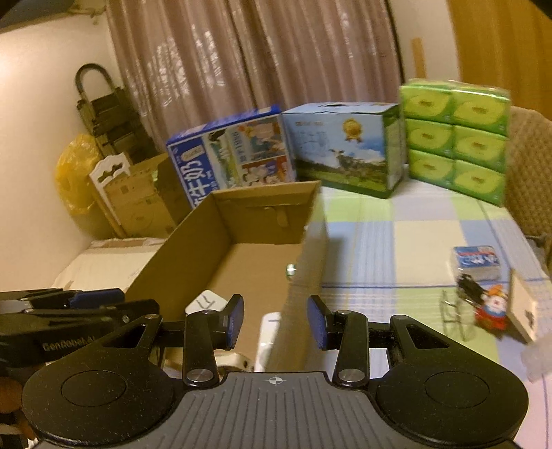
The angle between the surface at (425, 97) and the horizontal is 90 degrees.
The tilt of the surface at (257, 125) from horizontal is 88 degrees.
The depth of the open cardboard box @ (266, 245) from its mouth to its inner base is 4.9 in.
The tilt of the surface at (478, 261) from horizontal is 4 degrees.
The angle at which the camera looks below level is 32 degrees.
